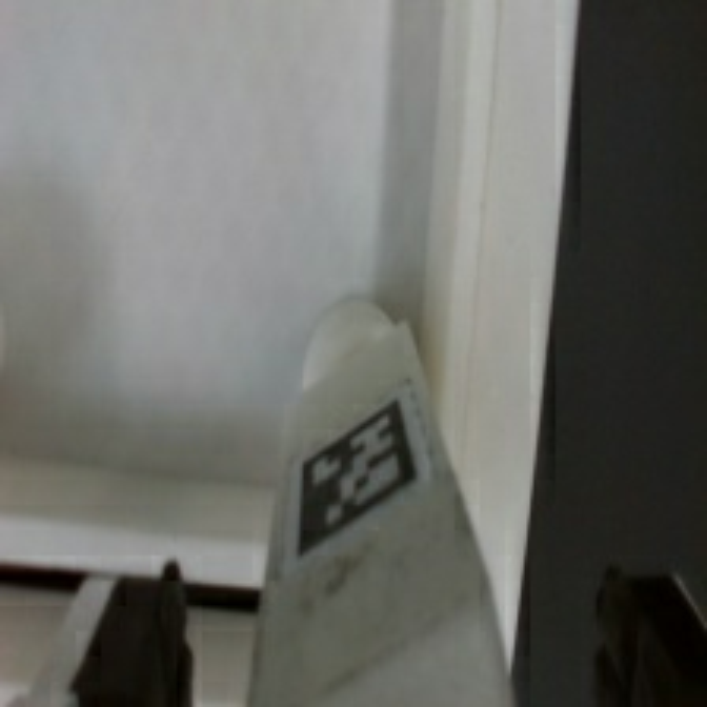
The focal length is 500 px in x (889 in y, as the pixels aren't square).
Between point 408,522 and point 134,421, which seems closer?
point 408,522

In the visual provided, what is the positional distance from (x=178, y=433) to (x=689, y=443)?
168 millimetres

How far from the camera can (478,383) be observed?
129 millimetres

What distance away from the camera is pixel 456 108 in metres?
0.128

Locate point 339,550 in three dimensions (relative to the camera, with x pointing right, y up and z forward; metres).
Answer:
(-0.003, -0.018, 0.077)

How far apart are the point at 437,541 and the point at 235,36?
0.337 feet

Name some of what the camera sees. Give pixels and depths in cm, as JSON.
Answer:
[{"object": "white leg", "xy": [374, 506], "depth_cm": 8.0}, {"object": "large white panel", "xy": [190, 222], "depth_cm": 14.0}]

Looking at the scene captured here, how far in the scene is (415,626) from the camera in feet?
0.204

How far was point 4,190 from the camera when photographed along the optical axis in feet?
0.436

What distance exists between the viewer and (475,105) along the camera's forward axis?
121mm

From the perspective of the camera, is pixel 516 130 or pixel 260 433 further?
pixel 260 433

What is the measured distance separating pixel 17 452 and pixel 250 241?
73mm

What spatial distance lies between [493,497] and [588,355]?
0.177 ft

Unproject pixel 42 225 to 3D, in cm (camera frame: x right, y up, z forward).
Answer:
(-8.5, 1.9, 13.5)

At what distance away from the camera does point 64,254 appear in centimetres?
13.6

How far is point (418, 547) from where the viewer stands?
7.0 cm

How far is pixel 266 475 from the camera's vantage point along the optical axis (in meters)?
0.149

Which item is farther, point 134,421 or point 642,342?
point 642,342
